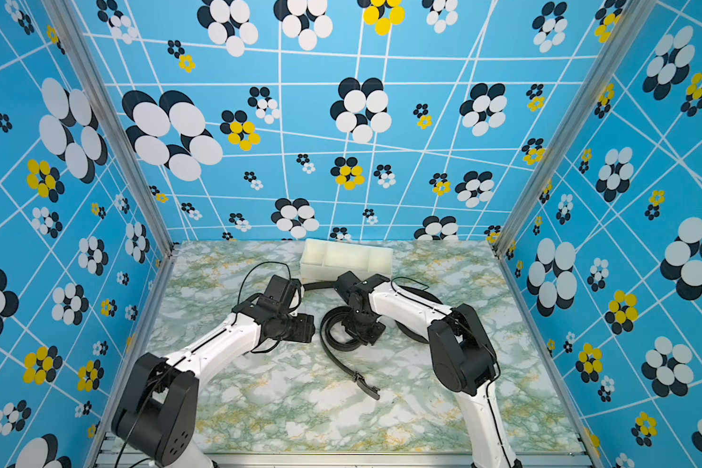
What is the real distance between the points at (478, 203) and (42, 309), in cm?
120.2
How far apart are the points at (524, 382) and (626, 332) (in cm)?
25.0
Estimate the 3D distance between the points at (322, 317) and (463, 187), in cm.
59.6
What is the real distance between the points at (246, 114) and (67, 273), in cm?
57.6
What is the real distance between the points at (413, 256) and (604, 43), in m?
0.688
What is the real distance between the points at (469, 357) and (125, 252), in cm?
95.1
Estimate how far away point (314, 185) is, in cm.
109.3
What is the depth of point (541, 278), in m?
1.061
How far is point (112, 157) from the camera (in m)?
0.949
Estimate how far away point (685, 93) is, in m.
0.644
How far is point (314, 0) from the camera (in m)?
0.732
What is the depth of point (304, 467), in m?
0.815
